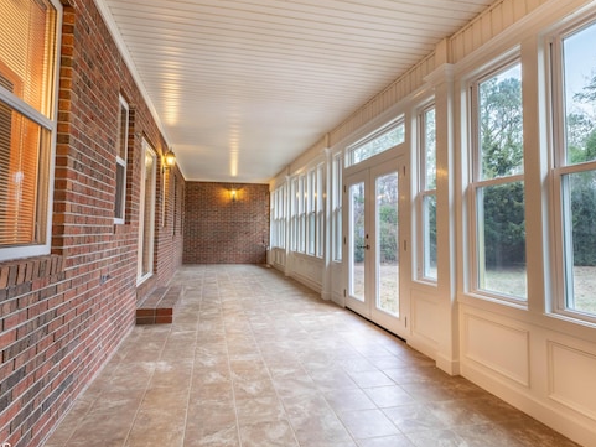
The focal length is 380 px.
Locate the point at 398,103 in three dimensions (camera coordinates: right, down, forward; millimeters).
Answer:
(1086, -1305, 4081)

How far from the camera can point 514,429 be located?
2323 millimetres

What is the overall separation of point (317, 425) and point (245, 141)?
218 inches

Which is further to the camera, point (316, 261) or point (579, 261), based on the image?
point (316, 261)

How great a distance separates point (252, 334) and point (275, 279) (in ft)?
15.4

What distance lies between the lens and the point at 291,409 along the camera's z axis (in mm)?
2527

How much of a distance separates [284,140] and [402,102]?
3.22 metres

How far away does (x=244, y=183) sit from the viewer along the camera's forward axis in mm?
12894

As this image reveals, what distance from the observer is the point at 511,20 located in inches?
103

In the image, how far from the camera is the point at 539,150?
241 cm

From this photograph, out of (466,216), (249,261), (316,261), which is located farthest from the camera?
(249,261)

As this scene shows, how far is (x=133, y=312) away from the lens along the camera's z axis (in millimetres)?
4467

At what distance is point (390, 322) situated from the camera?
4.39 m

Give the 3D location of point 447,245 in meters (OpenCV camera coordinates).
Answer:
(1.26, 0.18, 3.23)

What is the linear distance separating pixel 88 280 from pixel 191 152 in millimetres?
5709

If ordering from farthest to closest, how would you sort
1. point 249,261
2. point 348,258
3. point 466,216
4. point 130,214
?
1. point 249,261
2. point 348,258
3. point 130,214
4. point 466,216

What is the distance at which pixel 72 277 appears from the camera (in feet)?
8.09

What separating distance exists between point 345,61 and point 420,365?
2.90 m

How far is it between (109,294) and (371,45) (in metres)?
3.23

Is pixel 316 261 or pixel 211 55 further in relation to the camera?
pixel 316 261

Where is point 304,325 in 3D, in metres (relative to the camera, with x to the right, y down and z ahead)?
(0.08, 1.24, 4.72)

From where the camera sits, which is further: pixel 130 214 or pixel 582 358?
pixel 130 214

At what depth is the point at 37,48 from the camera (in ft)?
6.70
